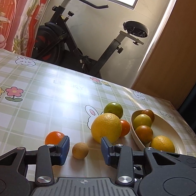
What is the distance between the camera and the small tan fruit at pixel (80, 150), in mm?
187 millimeters
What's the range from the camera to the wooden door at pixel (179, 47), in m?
0.587 meters
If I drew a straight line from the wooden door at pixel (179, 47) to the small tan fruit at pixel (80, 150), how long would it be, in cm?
68.9 centimeters
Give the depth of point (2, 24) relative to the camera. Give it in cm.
44.3 centimeters
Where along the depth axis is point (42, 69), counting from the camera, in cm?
38.9 centimeters
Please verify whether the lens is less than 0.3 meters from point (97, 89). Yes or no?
no
